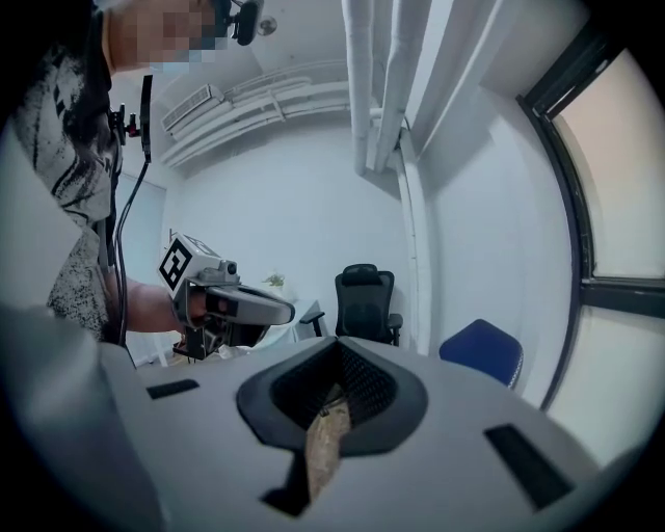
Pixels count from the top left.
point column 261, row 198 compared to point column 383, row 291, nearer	point column 383, row 291
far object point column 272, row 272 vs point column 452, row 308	point column 272, row 272
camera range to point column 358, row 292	1.36 m
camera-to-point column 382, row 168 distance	1.42 m
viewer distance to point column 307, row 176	1.59 m
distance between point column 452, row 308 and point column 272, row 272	1.42 m
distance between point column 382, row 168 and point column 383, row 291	1.20 m
